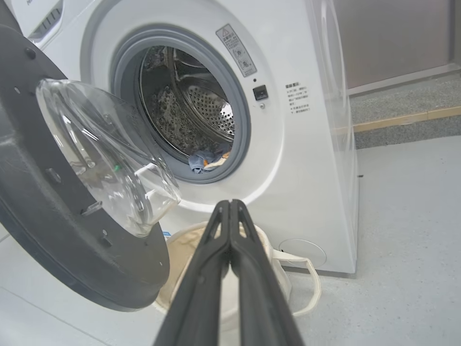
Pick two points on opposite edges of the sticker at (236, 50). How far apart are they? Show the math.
Actual span: about 8.2 cm
Endpoints: (222, 27), (251, 73)
Span in the image = sqrt((251 - 222)^2 + (73 - 27)^2) = 54 px
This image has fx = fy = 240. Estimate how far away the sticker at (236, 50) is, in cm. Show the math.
Depth = focal length * actual span / span in the image = 240 * 8.2 / 54 = 36.4 cm
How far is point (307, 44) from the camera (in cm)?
31.9
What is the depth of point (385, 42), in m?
0.999
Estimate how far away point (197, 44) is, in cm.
39.1
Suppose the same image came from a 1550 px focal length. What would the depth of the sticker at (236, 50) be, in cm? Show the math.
Depth = focal length * actual span / span in the image = 1550 * 8.2 / 54 = 235.4 cm
